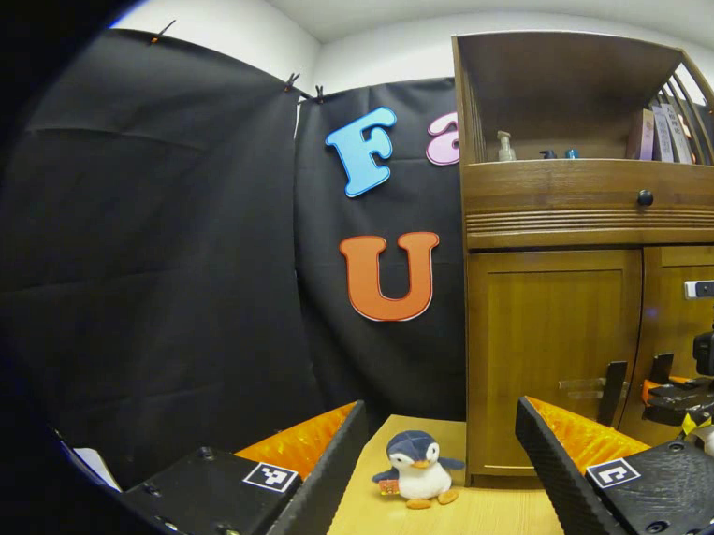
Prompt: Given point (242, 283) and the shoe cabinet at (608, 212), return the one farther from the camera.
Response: Point (242, 283)

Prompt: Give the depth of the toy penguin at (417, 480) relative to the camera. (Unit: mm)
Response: 419 mm

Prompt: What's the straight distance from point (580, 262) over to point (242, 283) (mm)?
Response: 740 mm

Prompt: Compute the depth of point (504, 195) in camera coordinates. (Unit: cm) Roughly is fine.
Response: 37 cm

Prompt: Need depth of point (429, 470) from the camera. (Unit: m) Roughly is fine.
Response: 0.42 m

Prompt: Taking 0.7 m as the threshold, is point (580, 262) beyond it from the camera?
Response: No

